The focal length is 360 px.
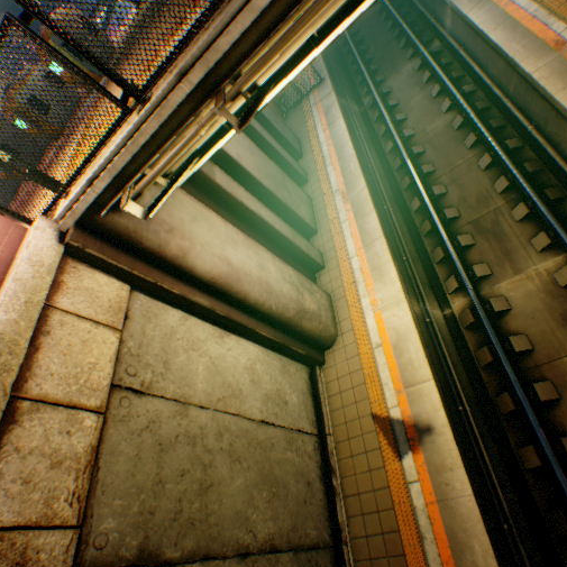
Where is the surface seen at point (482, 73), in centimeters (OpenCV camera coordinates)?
(595, -623, 1071)

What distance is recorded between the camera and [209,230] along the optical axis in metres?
6.72

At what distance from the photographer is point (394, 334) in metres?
7.77

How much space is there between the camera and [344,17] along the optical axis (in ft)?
17.2

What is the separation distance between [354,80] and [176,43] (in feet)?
46.5

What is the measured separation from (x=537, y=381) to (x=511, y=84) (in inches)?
310

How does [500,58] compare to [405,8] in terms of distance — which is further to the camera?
[405,8]

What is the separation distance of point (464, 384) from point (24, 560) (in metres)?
7.42

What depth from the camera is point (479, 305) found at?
7.62m

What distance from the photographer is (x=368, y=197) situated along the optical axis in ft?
33.6

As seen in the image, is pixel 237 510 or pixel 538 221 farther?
pixel 538 221

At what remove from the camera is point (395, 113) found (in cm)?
1303

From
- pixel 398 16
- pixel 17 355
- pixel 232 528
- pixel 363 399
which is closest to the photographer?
pixel 17 355

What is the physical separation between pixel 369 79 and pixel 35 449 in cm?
1611

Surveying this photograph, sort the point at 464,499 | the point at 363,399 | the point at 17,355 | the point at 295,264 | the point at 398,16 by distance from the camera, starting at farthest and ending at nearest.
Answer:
the point at 398,16 > the point at 295,264 > the point at 363,399 > the point at 464,499 > the point at 17,355

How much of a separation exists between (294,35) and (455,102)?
30.6 ft

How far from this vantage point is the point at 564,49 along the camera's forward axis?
803 centimetres

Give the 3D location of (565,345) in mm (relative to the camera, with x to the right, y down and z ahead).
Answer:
(5414, 1190, 6545)

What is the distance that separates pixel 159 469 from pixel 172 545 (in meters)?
0.89

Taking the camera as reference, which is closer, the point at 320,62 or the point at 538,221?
the point at 538,221

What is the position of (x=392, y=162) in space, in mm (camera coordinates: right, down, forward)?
(3672, -4031, 12044)

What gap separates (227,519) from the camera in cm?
507

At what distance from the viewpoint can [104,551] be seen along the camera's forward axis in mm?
3842
